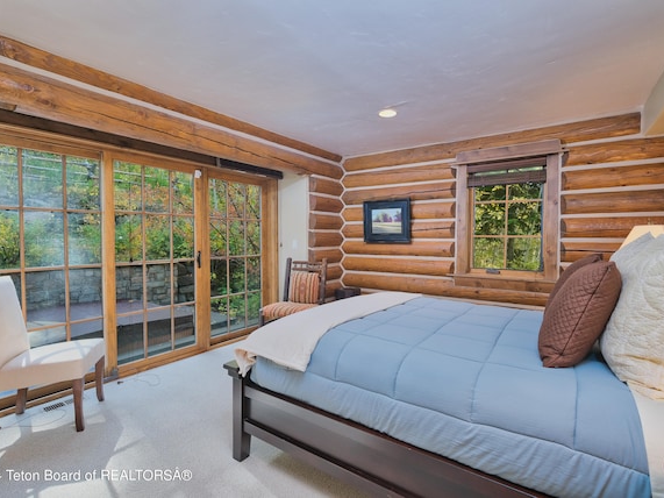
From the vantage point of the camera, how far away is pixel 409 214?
14.2ft

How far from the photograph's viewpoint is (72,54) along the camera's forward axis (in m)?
2.16

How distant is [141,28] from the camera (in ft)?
6.21

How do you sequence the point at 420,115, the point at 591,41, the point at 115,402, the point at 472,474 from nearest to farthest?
the point at 472,474 → the point at 591,41 → the point at 115,402 → the point at 420,115

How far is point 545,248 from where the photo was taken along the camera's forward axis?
352 centimetres

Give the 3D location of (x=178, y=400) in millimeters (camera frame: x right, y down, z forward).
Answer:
(-1258, 1243, 2764)

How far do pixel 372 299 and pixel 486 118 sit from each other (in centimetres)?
212

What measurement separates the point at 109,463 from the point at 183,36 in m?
2.56

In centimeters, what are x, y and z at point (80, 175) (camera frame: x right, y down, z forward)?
(-219, -64, 294)

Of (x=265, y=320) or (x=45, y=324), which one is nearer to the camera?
(x=45, y=324)

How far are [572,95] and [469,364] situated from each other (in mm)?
2601

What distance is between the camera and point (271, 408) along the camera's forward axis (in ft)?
6.29

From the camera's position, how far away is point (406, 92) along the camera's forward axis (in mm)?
2738

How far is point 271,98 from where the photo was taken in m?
2.84

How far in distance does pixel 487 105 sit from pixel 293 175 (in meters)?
2.47

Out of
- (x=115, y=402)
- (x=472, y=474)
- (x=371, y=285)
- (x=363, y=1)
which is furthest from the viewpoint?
(x=371, y=285)

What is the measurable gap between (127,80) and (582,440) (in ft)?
10.9

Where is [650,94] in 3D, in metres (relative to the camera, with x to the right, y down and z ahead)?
(2.56, -1.24, 2.73)

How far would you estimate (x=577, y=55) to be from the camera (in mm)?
2176

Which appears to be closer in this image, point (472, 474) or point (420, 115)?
point (472, 474)

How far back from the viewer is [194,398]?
2810 millimetres

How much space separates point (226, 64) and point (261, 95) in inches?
20.5

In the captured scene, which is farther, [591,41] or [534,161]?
[534,161]
